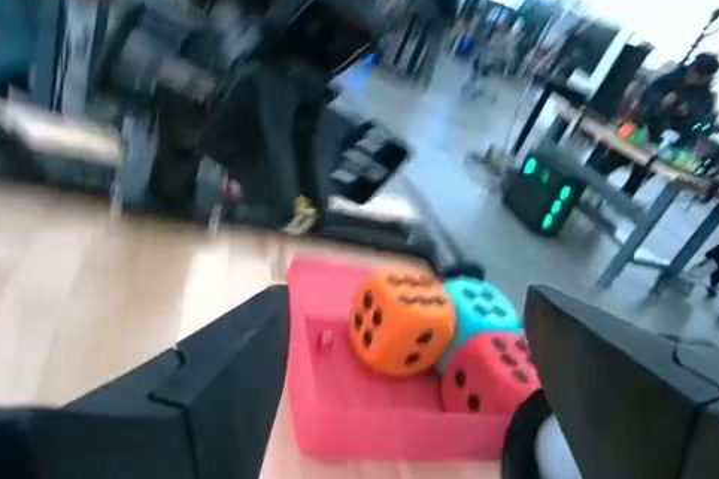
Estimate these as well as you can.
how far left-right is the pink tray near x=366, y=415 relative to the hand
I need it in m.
left by 0.013 meters
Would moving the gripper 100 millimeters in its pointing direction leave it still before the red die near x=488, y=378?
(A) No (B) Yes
B
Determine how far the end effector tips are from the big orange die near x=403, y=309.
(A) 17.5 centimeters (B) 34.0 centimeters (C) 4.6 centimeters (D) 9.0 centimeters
B
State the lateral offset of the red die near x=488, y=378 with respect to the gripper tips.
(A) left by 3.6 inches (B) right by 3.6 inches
B
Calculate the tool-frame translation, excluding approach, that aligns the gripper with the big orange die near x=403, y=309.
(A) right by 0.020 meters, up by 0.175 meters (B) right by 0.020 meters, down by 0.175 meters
B
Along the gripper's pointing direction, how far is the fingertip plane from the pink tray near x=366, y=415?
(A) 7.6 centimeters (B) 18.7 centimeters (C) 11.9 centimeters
B
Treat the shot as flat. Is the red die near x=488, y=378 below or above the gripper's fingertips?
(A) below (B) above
A
